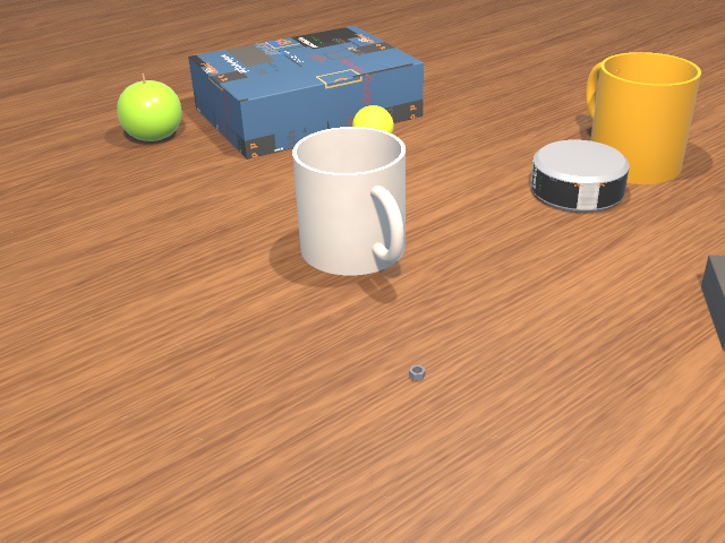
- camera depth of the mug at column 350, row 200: 612 millimeters
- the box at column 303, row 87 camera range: 824 millimeters
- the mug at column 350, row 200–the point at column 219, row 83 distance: 302 millimeters
